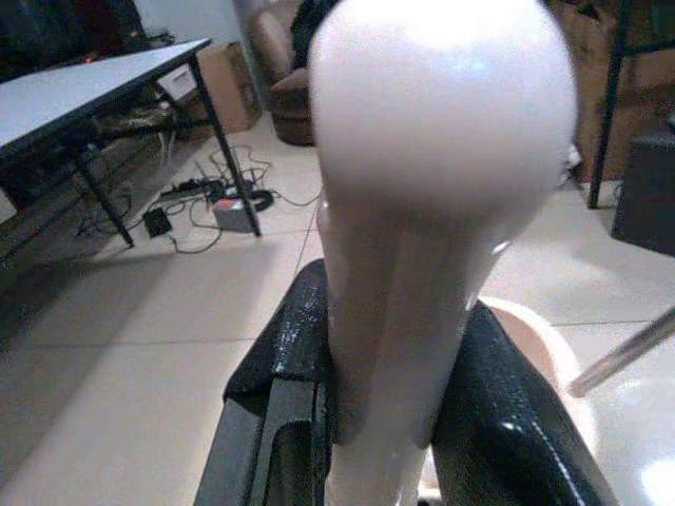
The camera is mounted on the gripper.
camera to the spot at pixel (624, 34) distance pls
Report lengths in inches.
About 40.1 inches.

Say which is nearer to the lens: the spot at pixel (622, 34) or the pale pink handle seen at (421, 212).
The pale pink handle seen at (421, 212) is nearer.

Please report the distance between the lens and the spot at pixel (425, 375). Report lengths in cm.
Looks like 6.2 centimetres.

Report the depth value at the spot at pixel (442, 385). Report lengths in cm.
Close to 6.7 centimetres.

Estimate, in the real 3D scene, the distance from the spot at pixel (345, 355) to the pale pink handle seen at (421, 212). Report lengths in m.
Just about 0.023 metres.

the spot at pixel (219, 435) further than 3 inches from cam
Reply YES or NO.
NO

